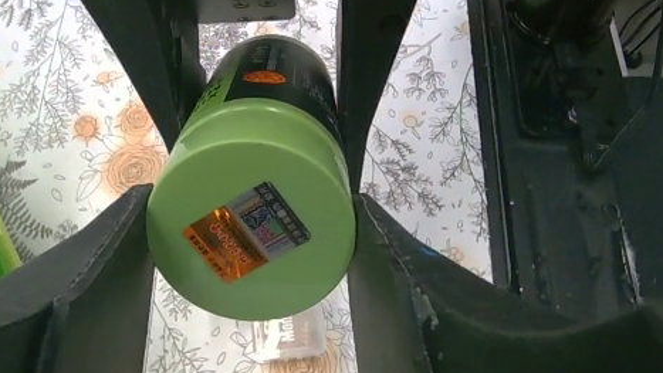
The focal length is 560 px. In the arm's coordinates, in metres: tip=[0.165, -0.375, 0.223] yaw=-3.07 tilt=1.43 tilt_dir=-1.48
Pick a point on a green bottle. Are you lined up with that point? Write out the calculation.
Green bottle: at (249, 209)
Where the gripper would land if lowered vertically: (253, 202)
Gap right in the picture ≈ 0.002 m
Gap up in the picture ≈ -0.011 m
Picture right, in the arm's axes = (cos(yaw), sin(yaw)) = (cos(-3.07), sin(-3.07)) = (-0.997, -0.072)
Picture up, in the arm's axes = (-sin(yaw), cos(yaw)) = (0.072, -0.997)
Move = gap right · picture right + gap up · picture up = 0.002 · (-0.997, -0.072) + (-0.011) · (0.072, -0.997) = (-0.003, 0.011) m
Target = tip + move = (0.165, -0.375) + (-0.003, 0.011) = (0.162, -0.364) m
Distance to move = √((-0.003)² + 0.011²) = 0.011 m
Lined up (within 0.02 m)? 0.011 < 0.02, so yes
